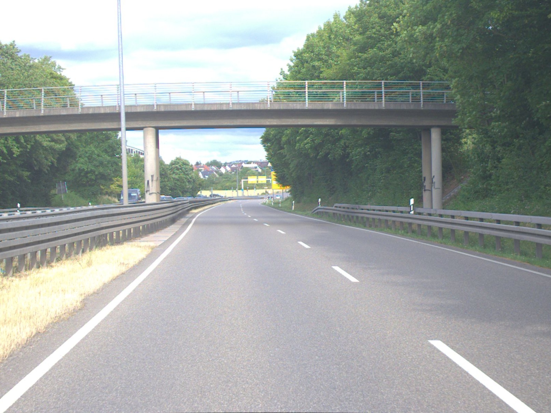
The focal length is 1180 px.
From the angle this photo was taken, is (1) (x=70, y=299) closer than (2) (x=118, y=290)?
Yes

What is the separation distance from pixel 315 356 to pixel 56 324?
3516mm

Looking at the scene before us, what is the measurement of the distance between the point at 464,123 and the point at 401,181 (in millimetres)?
20078

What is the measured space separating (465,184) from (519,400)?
56.7m

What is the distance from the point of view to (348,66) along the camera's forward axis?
75.7 m

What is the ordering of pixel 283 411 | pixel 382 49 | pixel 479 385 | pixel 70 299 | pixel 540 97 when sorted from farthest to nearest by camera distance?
pixel 382 49 → pixel 540 97 → pixel 70 299 → pixel 479 385 → pixel 283 411

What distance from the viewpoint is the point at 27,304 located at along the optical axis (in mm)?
14457

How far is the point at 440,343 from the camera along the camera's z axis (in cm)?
1182

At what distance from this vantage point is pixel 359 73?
74.9 metres

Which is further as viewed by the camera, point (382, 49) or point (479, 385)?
point (382, 49)

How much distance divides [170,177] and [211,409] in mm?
52851

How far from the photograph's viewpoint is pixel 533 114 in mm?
46074

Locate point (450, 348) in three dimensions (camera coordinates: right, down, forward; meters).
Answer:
(1.70, 1.37, 11.47)

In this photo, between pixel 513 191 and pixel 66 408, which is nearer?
pixel 66 408

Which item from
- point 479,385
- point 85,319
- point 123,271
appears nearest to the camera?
point 479,385

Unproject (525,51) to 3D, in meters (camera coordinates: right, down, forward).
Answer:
(8.70, -5.36, 41.18)

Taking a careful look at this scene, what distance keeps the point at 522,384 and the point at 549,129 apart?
3686cm

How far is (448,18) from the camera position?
40992 millimetres

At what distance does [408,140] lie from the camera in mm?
70673

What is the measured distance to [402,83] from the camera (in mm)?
65777

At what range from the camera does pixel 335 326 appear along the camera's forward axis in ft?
43.8

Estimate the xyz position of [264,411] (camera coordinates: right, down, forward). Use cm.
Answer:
(-7, 141, 816)

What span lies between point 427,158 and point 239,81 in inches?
586
